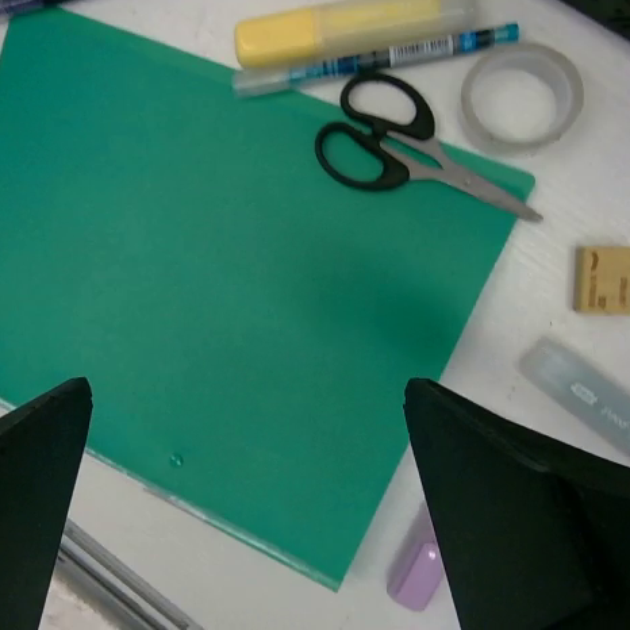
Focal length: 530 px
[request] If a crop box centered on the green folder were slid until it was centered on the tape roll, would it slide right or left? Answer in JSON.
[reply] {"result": "right"}
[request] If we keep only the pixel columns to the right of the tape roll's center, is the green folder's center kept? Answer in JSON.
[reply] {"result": "no"}
